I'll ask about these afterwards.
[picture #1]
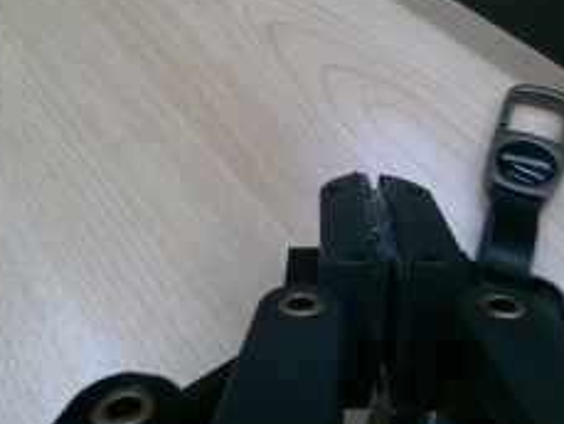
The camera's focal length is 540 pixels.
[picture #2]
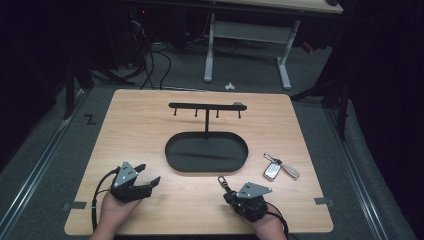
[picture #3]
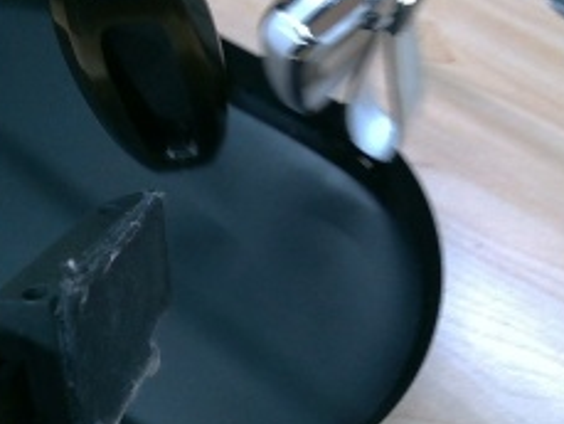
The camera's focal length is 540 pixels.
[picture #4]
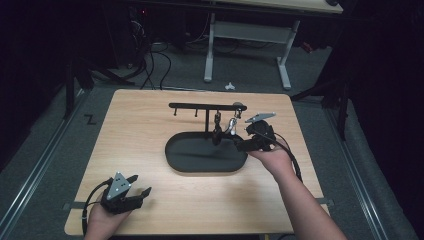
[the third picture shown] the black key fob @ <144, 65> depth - 15 centimetres
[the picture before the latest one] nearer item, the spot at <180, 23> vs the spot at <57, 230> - The spot at <180, 23>
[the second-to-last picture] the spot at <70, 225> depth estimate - 23 centimetres
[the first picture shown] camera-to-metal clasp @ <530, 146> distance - 14 centimetres
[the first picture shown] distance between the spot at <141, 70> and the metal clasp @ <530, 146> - 12 centimetres
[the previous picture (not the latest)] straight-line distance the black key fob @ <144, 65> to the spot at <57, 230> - 11 centimetres
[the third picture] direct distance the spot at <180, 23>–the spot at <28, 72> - 15 centimetres
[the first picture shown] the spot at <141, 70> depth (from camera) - 18 centimetres
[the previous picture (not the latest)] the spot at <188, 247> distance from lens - 23 centimetres
